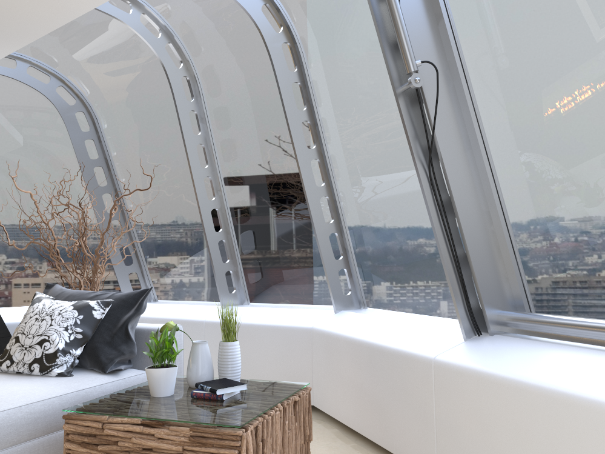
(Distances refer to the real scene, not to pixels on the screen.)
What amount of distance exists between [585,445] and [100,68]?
5068 mm

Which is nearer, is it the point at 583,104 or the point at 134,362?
the point at 583,104

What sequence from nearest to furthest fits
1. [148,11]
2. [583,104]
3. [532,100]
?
1. [583,104]
2. [532,100]
3. [148,11]

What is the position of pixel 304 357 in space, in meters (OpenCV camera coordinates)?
(0.02, 0.99, 4.05)

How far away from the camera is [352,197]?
4.01 m

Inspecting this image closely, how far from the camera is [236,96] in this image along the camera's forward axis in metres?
4.59

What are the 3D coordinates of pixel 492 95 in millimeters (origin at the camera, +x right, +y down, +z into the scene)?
(884, -613, 2506)

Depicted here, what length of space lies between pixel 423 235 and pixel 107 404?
2015 mm

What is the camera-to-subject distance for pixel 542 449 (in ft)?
6.44

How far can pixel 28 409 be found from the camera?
2.75 metres

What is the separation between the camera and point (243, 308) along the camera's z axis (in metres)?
4.83

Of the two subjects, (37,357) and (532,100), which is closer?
(532,100)

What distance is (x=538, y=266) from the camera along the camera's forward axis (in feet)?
8.33

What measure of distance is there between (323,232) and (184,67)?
6.38 feet

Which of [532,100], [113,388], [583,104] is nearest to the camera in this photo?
[583,104]

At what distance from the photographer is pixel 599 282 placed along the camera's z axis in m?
2.26

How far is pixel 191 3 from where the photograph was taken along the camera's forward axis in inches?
167

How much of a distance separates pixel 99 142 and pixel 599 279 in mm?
5032

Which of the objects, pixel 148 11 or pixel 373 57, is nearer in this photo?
pixel 373 57

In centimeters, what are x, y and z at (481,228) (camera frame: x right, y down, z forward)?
(88, 1, 264)

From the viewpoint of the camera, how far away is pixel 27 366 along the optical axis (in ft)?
10.7

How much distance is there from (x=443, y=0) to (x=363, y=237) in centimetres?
186

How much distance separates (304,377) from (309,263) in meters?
0.99
